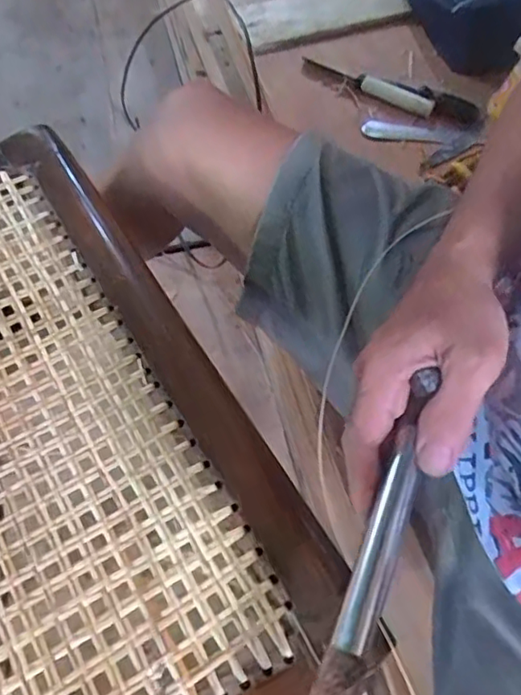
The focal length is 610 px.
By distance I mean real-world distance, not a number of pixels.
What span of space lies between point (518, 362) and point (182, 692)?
0.862 ft

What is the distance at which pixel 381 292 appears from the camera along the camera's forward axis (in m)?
0.493

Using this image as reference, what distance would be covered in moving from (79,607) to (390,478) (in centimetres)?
19.6

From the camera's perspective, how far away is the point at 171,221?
0.634m

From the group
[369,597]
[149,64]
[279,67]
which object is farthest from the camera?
[149,64]

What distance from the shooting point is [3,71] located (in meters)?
1.084

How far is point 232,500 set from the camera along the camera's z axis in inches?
15.81

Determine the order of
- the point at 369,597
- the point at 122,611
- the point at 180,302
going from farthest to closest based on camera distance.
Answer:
the point at 180,302 → the point at 122,611 → the point at 369,597

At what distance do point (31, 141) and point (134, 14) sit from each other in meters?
0.784

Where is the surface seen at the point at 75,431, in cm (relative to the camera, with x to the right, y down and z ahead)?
(-12.5, 5.6, 41.3)

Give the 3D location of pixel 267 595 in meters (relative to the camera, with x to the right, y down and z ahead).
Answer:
(0.003, 0.144, 0.379)

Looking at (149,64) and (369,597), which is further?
(149,64)

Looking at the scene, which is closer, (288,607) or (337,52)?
(288,607)

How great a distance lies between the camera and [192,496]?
0.399 m

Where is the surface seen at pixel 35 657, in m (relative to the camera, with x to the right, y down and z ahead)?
(-0.128, 0.173, 0.360)

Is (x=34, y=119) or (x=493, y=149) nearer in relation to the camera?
(x=493, y=149)

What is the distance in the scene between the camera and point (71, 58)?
3.668 feet

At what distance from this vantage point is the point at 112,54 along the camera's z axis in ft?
3.615

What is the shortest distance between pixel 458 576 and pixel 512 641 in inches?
1.85

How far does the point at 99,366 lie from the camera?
16.95 inches

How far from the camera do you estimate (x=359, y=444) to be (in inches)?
13.45

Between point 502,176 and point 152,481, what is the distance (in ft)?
0.991

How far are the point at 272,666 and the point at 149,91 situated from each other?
105.2cm
